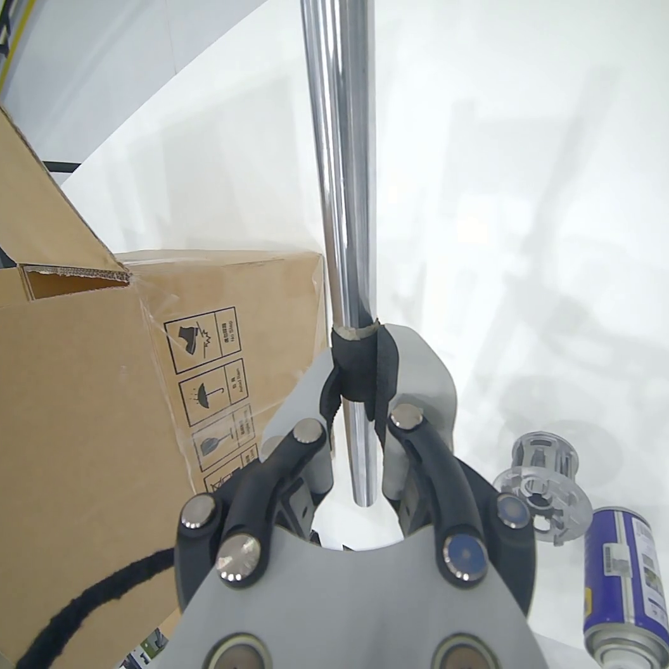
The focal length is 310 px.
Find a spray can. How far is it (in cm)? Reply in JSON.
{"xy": [626, 628], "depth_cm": 14.3}
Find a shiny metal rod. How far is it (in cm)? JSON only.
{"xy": [339, 28], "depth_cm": 6.3}
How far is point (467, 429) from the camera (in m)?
0.260
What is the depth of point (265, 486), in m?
0.071
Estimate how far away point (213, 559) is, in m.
0.061
